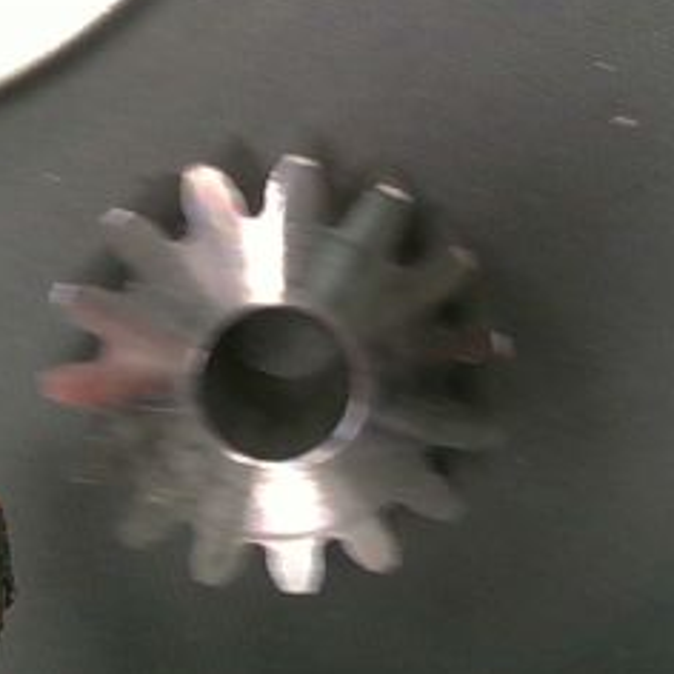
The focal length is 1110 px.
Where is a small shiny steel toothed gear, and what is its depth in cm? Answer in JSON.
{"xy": [281, 369], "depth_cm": 12.6}
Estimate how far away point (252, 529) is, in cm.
10.3
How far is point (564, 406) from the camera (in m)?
0.13
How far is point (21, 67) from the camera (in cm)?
11.1
